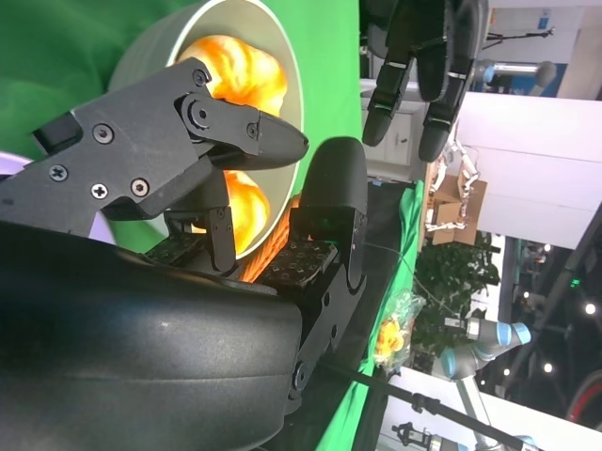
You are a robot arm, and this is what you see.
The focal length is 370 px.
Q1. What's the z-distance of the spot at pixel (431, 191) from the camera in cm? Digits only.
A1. 214

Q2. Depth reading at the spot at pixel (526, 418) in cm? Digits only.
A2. 173

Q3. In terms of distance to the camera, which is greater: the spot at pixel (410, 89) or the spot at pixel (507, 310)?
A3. spot at pixel (507, 310)

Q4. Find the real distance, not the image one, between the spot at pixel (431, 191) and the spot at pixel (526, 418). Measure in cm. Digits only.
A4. 124

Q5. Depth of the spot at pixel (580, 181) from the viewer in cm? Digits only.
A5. 217

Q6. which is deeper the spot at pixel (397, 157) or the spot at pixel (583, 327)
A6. spot at pixel (583, 327)

